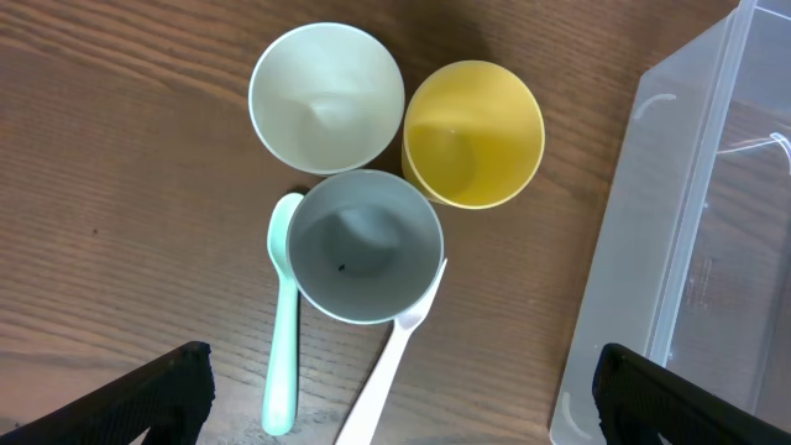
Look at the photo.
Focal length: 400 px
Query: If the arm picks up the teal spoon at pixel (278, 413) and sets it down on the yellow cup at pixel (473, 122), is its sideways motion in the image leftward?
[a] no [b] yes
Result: a
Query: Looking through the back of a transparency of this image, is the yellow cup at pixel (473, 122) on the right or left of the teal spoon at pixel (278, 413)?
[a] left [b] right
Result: a
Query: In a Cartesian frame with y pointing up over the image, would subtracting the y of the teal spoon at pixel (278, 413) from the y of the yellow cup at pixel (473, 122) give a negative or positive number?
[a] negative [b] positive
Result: b
